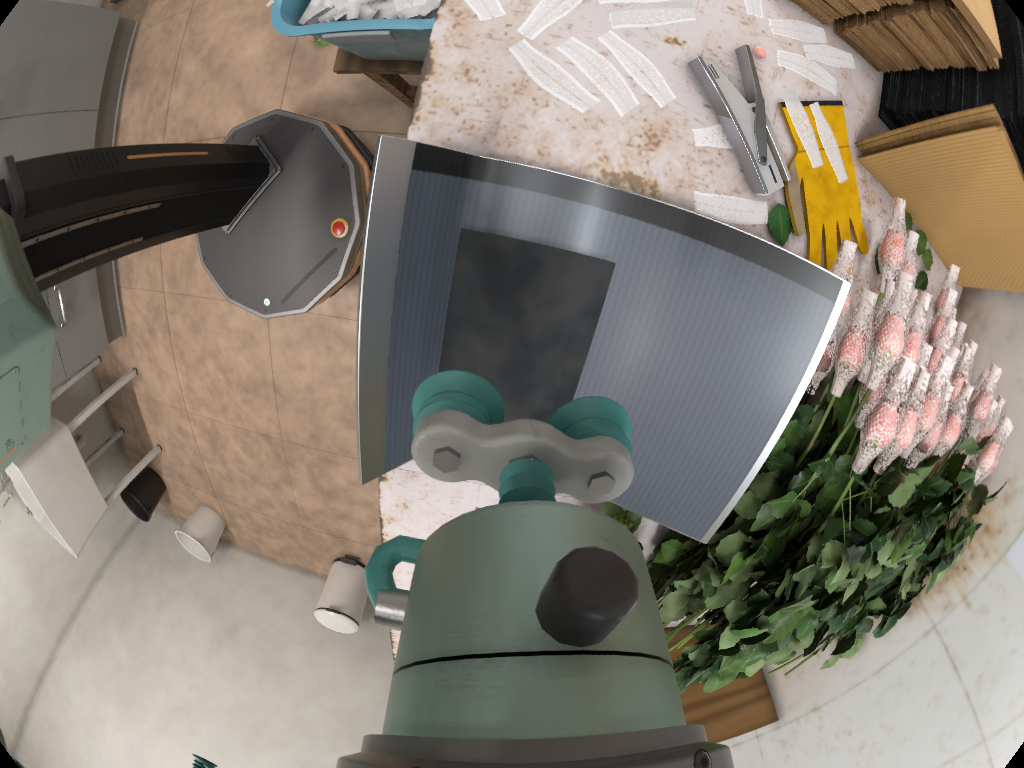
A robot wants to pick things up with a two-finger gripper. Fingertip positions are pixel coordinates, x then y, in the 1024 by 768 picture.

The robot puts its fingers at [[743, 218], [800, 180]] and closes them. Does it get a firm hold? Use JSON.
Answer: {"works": false, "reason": "slips"}

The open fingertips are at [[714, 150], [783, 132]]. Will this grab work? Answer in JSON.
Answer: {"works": true}

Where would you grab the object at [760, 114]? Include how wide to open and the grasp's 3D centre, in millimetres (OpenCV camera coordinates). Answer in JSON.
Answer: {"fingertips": [[707, 134], [773, 106]], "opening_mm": 90, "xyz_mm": [208, -239, 235]}

